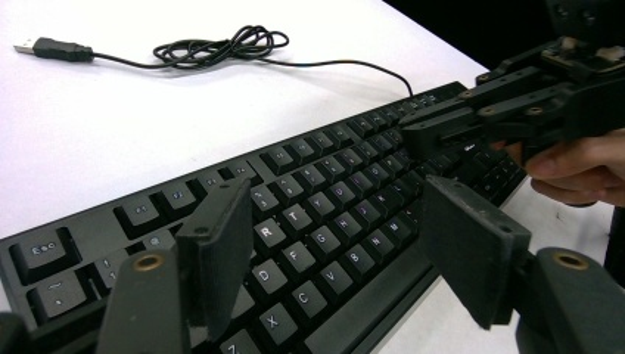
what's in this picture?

A black wired keyboard lies on a white table, with black gripper jaws in the foreground and a hand holding another black gripper on the right.

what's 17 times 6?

17 times 6 is 102.

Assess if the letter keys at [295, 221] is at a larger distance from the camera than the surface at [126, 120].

no

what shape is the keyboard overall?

It's a long rectangle.

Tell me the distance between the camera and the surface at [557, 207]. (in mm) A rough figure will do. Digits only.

306

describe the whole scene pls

A black keyboard sits diagonally on a white surface, its cable bunched up behind it and ending in a USB plug at the upper left. Two dark gripper jaws reach in from the bottom of the view. At the right, a person's hand is by a second black gripper-like mechanism over the keyboard's far end.

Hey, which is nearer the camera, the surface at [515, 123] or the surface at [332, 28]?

surface at [515, 123]

